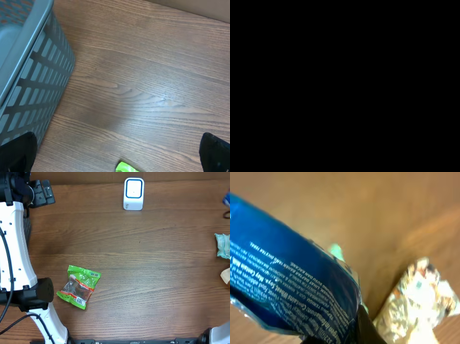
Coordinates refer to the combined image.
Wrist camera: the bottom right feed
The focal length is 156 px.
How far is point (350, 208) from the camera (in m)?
0.317
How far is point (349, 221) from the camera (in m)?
0.315
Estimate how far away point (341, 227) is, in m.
0.312
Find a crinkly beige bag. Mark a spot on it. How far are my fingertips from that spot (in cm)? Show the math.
Where the fingertips would meet: pixel (343, 314), depth ≈ 9.5 cm
Crinkly beige bag: pixel (422, 296), depth ≈ 25.8 cm
Forward = object depth - fingertip depth = 25.8 - 9.5 = 16.3 cm
Right of the fingertips ≈ 13.1 cm
Down from the fingertips ≈ 3.1 cm
Straight-line distance = √(forward² + right² + down²) = √(16.3² + 13.1² + 3.1²) = 21.1 cm
